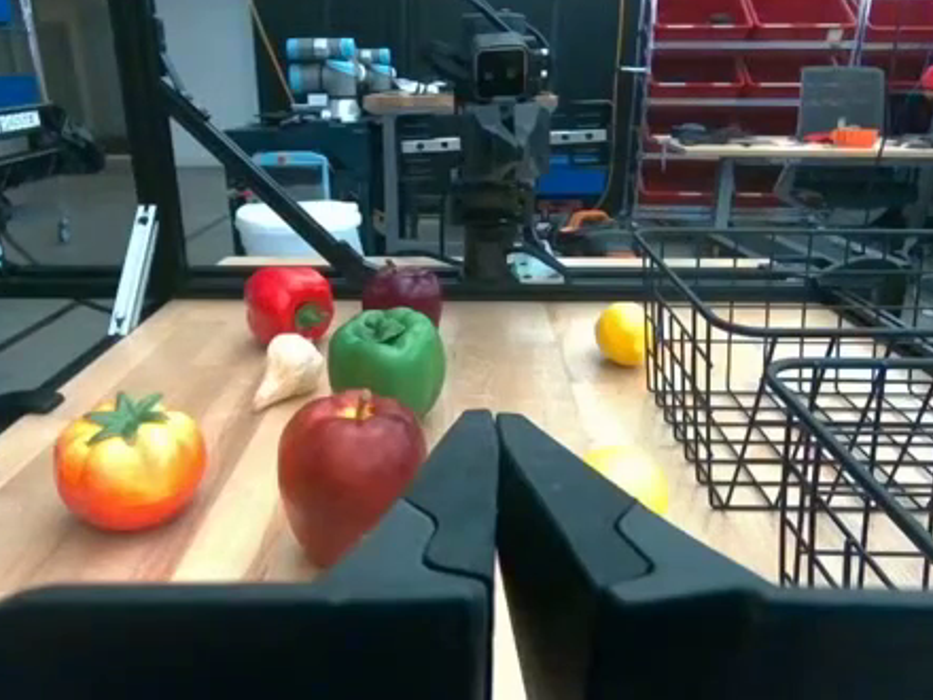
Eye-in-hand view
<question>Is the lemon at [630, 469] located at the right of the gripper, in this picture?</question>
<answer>yes</answer>
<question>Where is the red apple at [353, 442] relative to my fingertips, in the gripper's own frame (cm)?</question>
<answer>left by 4.9, down by 11.0, forward by 18.7</answer>
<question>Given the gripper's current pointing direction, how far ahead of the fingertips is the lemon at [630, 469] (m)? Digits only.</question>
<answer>0.209</answer>
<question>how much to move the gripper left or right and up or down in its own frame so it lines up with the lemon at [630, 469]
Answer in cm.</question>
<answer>right by 9.0, down by 13.9</answer>
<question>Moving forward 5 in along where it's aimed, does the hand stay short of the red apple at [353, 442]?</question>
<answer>yes</answer>
